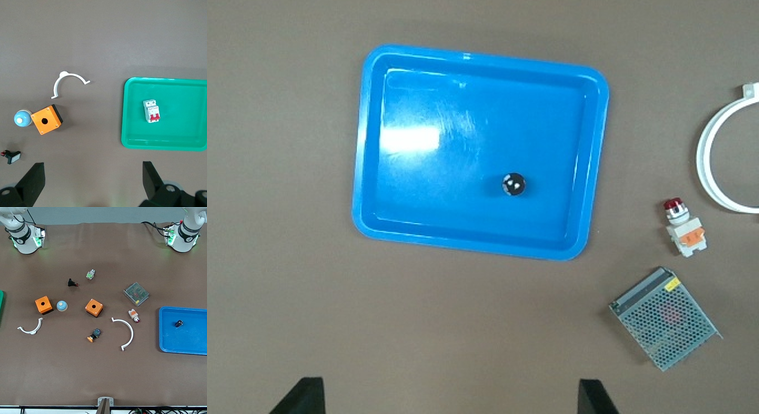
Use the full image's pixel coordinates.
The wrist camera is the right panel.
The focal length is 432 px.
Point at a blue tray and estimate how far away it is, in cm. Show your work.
Pixel: (396, 221)
Opposite edges: (358, 139), (599, 166)
Span in the image = sqrt((599 - 358)^2 + (166 - 139)^2) = 243 px
Physical span: about 33.3 cm
Distance from the camera = focal length * physical span / span in the image = 432 * 33.3 / 243 = 59.2 cm
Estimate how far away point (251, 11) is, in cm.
59.2
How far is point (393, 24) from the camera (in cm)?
59.1
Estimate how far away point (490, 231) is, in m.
0.631
